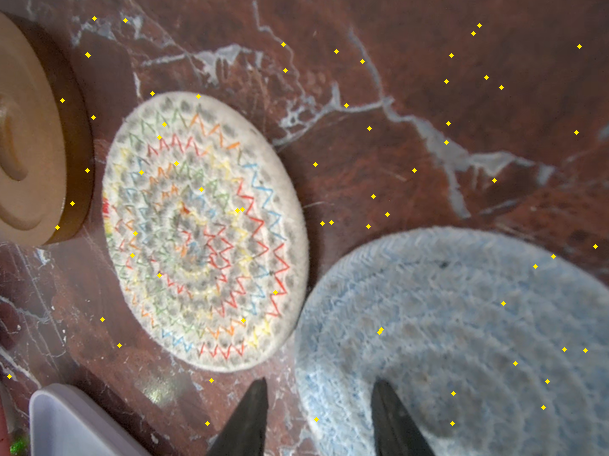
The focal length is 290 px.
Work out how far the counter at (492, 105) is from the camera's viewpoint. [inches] ~2.8 in
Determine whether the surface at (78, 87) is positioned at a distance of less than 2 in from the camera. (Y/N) N
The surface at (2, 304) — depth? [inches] ~8.8 in
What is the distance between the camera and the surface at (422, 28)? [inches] ~3.0 in
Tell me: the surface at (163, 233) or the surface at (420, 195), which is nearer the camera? the surface at (420, 195)
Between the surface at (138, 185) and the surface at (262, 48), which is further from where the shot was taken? the surface at (138, 185)
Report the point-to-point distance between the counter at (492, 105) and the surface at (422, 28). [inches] ~1.0 in
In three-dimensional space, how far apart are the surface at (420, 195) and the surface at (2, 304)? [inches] ~11.8 in
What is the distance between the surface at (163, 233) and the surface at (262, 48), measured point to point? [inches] ~3.1 in
